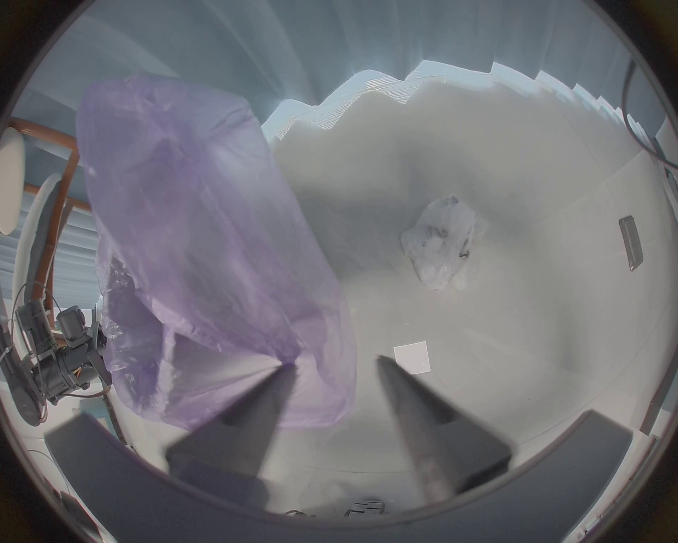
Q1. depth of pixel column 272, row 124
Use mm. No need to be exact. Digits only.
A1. 400

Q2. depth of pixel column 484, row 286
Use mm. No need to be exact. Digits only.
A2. 223

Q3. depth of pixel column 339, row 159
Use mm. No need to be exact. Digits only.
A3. 325

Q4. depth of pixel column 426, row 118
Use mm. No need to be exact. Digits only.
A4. 281

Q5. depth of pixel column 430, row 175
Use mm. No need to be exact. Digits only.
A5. 267

